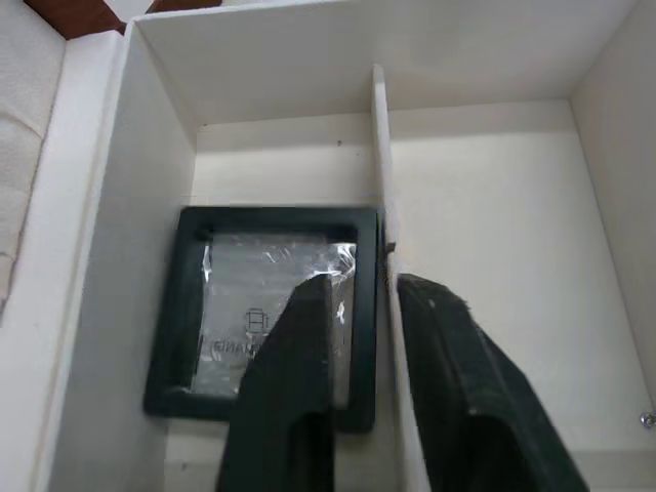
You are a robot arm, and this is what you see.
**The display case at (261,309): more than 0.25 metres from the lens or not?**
No

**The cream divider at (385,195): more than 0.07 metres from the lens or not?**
Yes

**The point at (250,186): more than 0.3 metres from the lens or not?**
No

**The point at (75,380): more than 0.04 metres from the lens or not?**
Yes

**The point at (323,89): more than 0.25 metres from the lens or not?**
No

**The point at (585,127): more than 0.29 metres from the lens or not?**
No

